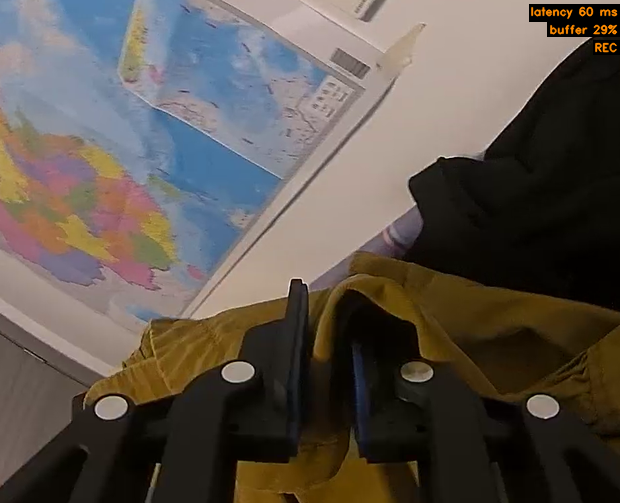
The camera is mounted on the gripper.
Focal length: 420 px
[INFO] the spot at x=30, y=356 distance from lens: 141.2 centimetres
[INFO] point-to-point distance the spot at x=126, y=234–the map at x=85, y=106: 23.1 centimetres
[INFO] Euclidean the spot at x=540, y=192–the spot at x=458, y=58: 12.6 centimetres
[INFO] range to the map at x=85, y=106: 36.9 centimetres
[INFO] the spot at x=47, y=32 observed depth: 29.4 centimetres
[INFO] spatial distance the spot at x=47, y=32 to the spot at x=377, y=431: 41.1 centimetres
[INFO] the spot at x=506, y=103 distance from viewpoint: 28.4 centimetres
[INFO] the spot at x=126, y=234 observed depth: 56.2 centimetres
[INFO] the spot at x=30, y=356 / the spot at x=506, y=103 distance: 181.4 centimetres
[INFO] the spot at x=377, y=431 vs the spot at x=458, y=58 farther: the spot at x=458, y=58
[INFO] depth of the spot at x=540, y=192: 20.1 centimetres
